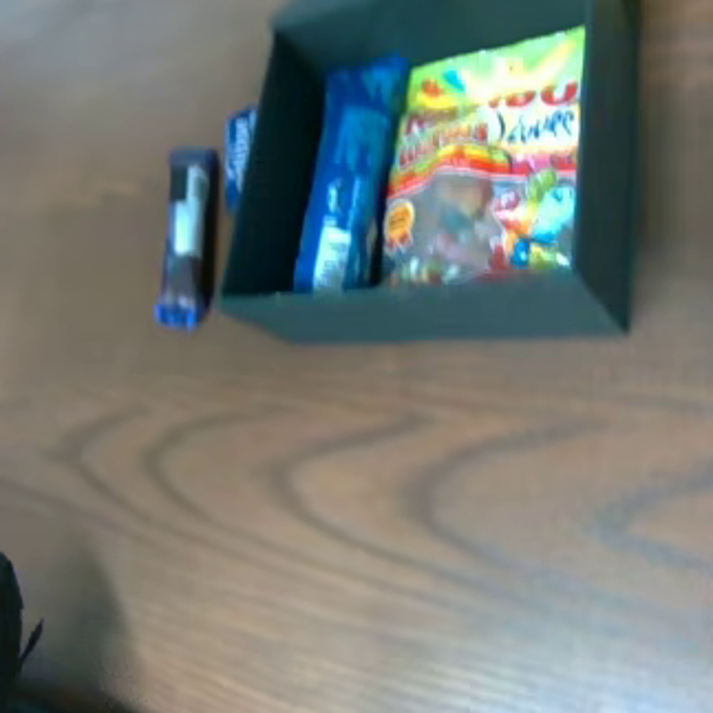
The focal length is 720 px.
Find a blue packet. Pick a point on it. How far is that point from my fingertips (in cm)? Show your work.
Where the fingertips would meet: pixel (356, 608), depth ≈ 9.5 cm
Blue packet: pixel (352, 160), depth ≈ 41.9 cm
Ahead = object depth - fingertip depth = 41.9 - 9.5 = 32.4 cm
Right of the fingertips ≈ -0.3 cm
Down from the fingertips ≈ -14.3 cm
Straight-line distance = √(ahead² + right² + down²) = √(32.4² + (-0.3)² + (-14.3)²) = 35.4 cm
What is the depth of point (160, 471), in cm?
48.6
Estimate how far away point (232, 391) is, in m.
0.471
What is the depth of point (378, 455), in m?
0.397
